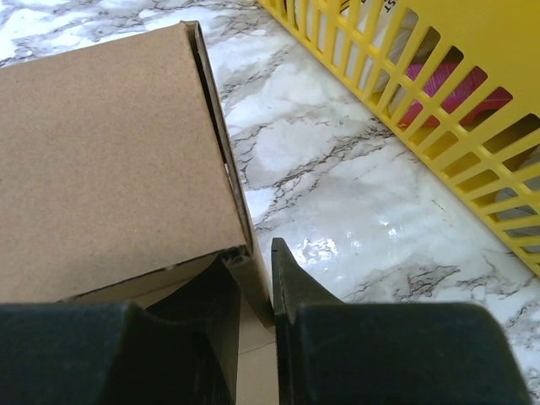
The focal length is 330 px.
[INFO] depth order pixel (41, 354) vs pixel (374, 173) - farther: Pixel (374, 173).
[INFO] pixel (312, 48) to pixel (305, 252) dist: 16.5cm.
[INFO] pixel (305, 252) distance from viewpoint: 24.0cm.
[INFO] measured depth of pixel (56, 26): 29.3cm.
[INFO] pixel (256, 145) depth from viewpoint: 26.3cm.
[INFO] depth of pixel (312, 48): 26.9cm.
